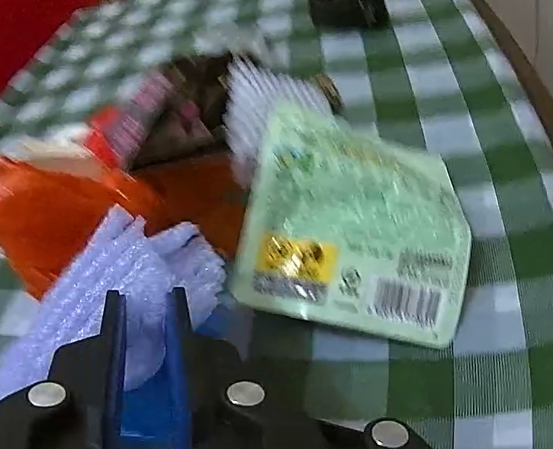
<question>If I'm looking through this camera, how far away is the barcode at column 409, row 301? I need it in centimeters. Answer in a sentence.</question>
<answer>In this image, the depth of the barcode at column 409, row 301 is roughly 18.5 centimetres.</answer>
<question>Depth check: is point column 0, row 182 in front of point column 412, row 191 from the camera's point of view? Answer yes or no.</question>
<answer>Yes.</answer>
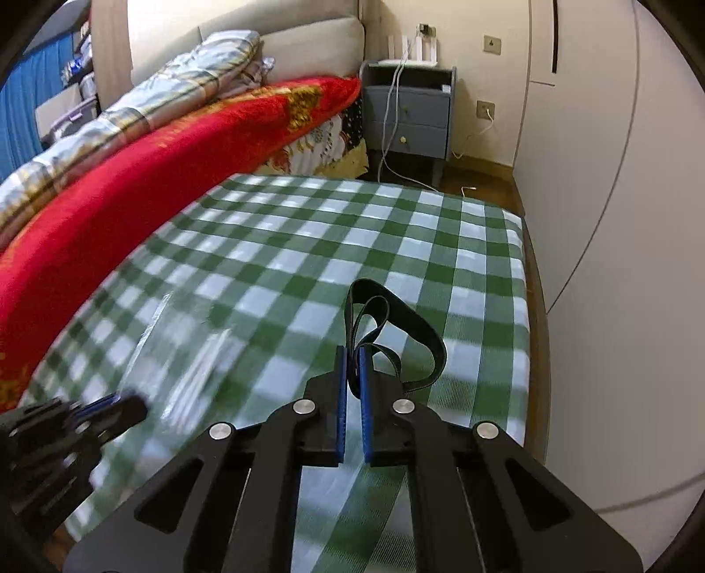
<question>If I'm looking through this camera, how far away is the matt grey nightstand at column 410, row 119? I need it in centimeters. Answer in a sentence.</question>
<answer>In this image, the depth of the matt grey nightstand at column 410, row 119 is roughly 80.7 centimetres.</answer>
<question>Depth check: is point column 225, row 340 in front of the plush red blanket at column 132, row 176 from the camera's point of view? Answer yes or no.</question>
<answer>Yes.</answer>
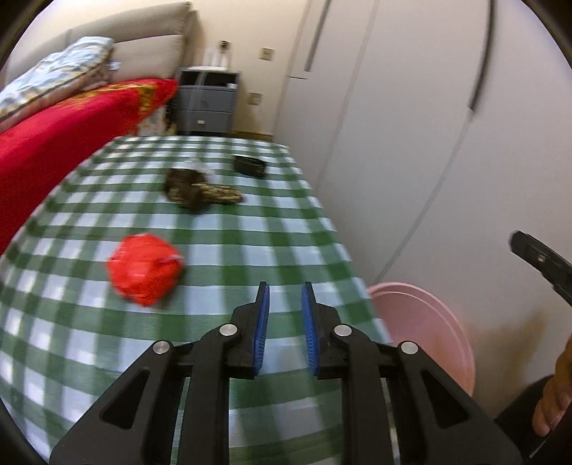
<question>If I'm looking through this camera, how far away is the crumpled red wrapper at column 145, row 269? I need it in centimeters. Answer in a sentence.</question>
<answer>In this image, the depth of the crumpled red wrapper at column 145, row 269 is roughly 15.7 centimetres.</answer>
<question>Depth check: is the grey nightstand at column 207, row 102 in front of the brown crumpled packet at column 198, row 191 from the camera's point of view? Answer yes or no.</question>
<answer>No.</answer>
